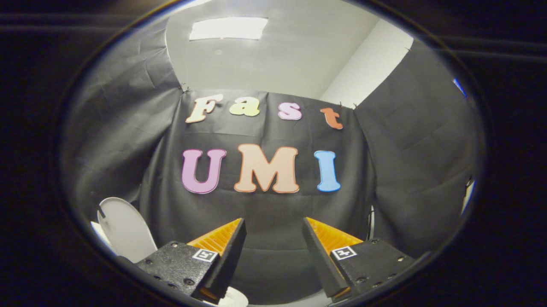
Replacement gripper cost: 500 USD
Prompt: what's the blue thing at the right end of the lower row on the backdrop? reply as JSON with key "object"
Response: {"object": "blue letter I"}

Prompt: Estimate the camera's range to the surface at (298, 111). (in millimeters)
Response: 911 mm

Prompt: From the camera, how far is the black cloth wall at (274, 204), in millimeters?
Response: 627 mm

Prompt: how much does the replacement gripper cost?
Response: 500 USD

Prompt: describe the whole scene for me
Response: A fisheye view looks past two gripper fingers with orange inner faces and small black-and-white markers toward a black cloth backdrop. Colorful letters on the cloth spell "Fast" on top and "UMI" below. Above the cloth there's a pale ceiling with a bright light, and a white rounded object sits at the lower left.

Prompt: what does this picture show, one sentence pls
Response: A fisheye gripper-camera view of colorful letters spelling "Fast UMI" on a black cloth backdrop, with two gripper fingers in the foreground.

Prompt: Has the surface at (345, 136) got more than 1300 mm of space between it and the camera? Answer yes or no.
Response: no

